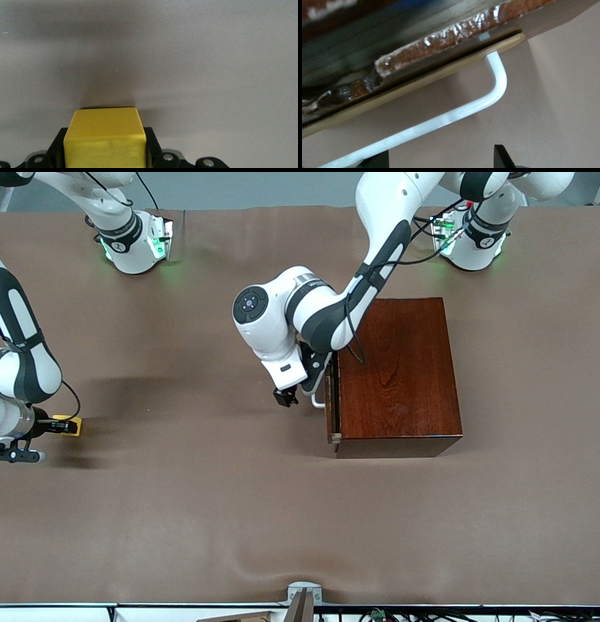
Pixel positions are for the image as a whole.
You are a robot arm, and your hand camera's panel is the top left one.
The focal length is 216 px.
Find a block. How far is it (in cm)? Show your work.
Pixel: (103, 148)
Opposite edges: (64, 151), (145, 149)
Span in pixels = sqrt((145 - 64)^2 + (151 - 149)^2) = 81 px
Physical span: about 4.8 cm
Distance from the camera = focal length * physical span / span in pixels = 216 * 4.8 / 81 = 12.8 cm
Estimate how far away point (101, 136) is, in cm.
12.7
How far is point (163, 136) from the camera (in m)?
0.181
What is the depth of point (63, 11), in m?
0.153
